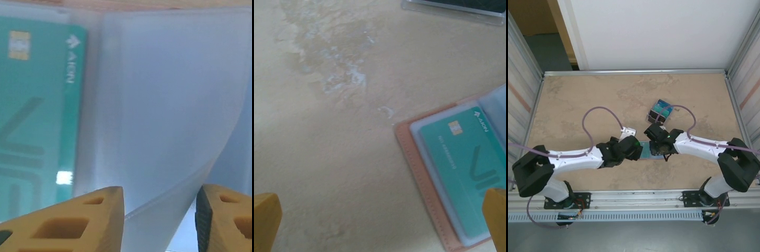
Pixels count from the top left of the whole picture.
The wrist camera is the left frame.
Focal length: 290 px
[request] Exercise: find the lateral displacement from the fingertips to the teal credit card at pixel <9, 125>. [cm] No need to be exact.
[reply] left: 6 centimetres
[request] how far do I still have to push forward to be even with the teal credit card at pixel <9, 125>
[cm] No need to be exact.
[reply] about 3 centimetres
